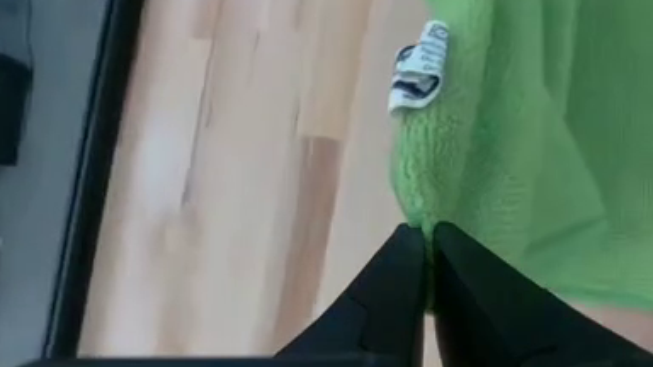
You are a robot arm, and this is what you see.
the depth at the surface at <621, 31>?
I'd estimate 20.4 centimeters.
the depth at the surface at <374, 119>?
I'd estimate 28.5 centimeters.
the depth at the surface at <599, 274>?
I'd estimate 20.2 centimeters.
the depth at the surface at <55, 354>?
I'd estimate 44.0 centimeters.
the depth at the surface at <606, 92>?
I'd estimate 20.5 centimeters.
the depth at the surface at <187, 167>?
I'd estimate 38.2 centimeters.
